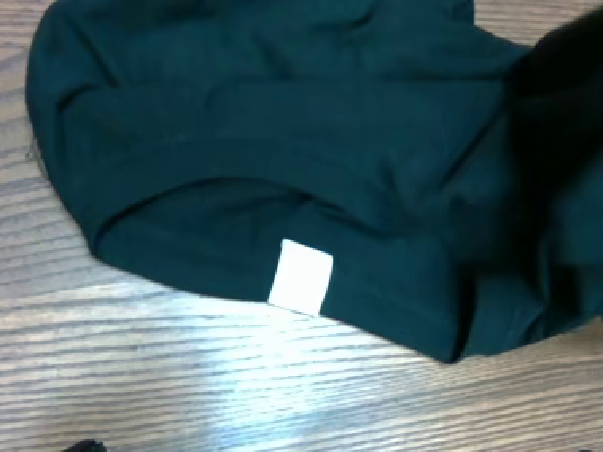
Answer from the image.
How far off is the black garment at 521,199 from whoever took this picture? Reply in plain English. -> That's 29.8 cm.
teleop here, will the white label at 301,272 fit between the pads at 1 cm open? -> No
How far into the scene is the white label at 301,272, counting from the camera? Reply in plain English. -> Close to 26.0 cm.
